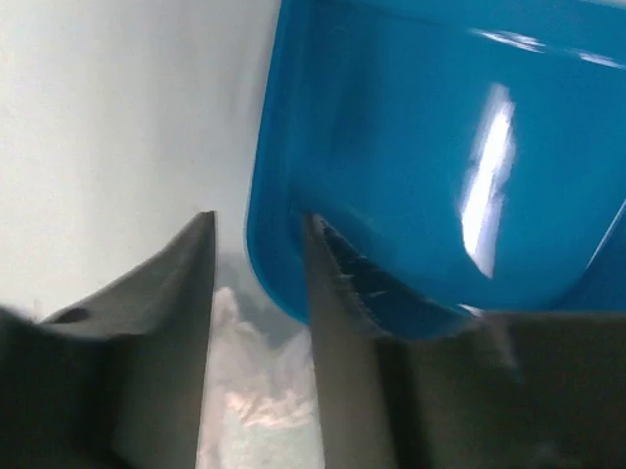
With the gripper as reference, the blue dustpan sits to the right.
